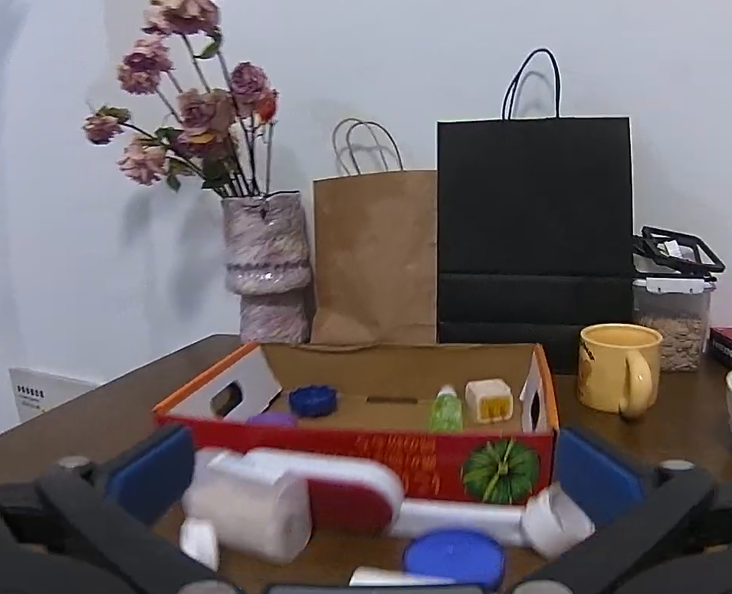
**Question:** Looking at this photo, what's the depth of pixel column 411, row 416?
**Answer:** about 60.2 cm

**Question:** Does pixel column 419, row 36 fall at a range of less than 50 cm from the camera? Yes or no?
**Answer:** no

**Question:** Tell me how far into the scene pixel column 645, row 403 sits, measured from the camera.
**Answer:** about 51.0 cm

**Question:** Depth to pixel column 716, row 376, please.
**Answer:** about 62.5 cm

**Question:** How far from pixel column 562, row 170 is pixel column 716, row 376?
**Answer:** about 33.2 cm

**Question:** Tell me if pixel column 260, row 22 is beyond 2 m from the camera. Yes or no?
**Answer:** no

